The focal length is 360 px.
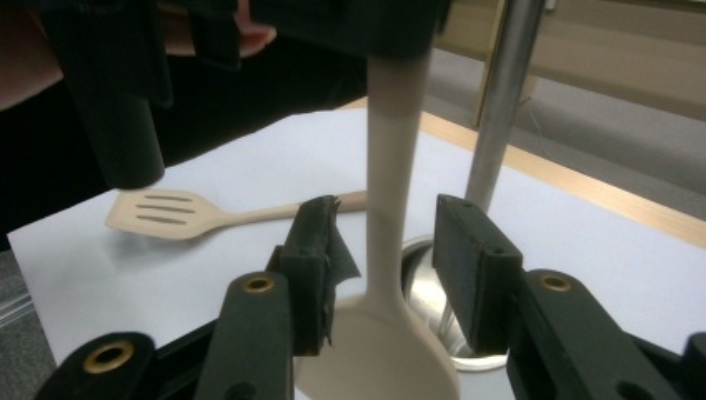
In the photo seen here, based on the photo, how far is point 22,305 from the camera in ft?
3.16

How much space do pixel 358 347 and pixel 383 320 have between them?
0.02 m

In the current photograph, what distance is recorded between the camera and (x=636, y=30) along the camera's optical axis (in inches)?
49.88

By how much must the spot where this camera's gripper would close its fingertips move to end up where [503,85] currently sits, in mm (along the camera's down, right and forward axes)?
(-70, 75, 88)

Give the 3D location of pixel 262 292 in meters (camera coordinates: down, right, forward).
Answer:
(0.017, -0.017, 0.068)

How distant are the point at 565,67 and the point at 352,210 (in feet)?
4.91

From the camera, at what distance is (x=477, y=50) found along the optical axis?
1.66 metres

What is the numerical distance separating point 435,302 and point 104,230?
353 millimetres

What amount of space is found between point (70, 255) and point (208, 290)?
0.511ft

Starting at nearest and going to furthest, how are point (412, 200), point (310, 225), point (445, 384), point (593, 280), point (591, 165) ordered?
point (310, 225) < point (445, 384) < point (593, 280) < point (412, 200) < point (591, 165)

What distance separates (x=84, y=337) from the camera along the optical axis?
0.30m

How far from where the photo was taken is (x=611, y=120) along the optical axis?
1.94 meters

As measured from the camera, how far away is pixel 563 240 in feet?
1.27

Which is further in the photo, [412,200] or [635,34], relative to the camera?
[635,34]

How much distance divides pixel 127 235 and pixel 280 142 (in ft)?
0.75

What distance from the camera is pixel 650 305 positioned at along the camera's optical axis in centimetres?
32.6

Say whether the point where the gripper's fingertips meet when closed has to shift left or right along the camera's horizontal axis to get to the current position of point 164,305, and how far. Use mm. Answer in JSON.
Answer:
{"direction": "left", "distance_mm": 177}

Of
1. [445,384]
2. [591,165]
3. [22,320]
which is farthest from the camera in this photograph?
[591,165]

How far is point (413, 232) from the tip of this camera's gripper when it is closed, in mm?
296

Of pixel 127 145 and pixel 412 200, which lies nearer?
pixel 127 145

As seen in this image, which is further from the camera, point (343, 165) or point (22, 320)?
point (22, 320)

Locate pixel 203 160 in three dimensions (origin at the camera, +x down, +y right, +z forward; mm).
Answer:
(-52, -199, 484)

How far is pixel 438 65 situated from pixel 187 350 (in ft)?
8.20

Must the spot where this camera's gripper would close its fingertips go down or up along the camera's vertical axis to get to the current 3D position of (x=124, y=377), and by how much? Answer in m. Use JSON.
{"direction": "down", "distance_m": 0.019}

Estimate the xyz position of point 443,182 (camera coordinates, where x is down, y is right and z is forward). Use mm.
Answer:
(-22, 117, 465)

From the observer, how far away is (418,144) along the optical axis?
21.06 inches

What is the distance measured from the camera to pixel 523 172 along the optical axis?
20.15 inches
